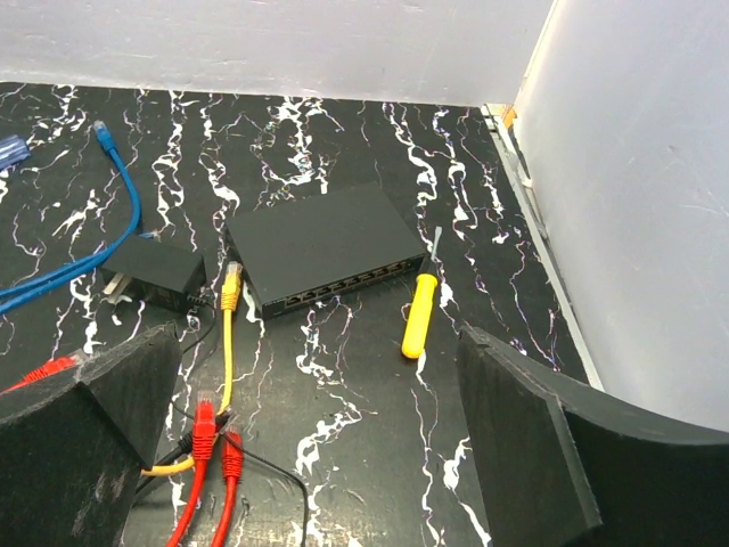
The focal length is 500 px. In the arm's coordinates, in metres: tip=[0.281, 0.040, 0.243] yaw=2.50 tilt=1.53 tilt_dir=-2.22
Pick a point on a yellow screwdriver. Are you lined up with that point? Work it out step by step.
Yellow screwdriver: at (418, 321)
Going straight down, the gripper lands at: (293, 515)
Gap right in the picture ≈ 0.098 m
Gap up in the picture ≈ 0.149 m
Picture right, in the arm's axes = (cos(yaw), sin(yaw)) = (cos(2.50), sin(2.50)) = (-0.801, 0.598)
Picture up, in the arm's axes = (-sin(yaw), cos(yaw)) = (-0.598, -0.801)
Move = gap right * picture right + gap up * picture up = 0.098 * (-0.801, 0.598) + 0.149 * (-0.598, -0.801) = (-0.168, -0.061) m
Goal = tip + move = (0.281, 0.040) + (-0.168, -0.061) = (0.113, -0.021) m
Length of the move = sqrt((-0.168)^2 + (-0.061)^2) = 0.179 m
Lined up (within 0.02 m)? 0.179 >= 0.02, so no
